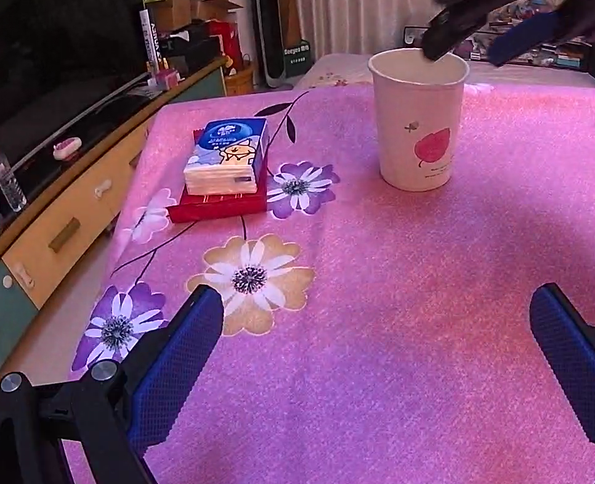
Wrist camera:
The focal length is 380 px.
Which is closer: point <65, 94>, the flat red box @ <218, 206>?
flat red box @ <218, 206>
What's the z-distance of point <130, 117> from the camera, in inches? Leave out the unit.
55.0
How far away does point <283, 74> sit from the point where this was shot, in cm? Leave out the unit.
231.4
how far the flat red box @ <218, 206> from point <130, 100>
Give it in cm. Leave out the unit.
158.7
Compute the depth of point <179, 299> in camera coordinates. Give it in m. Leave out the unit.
0.205
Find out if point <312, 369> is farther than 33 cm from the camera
No
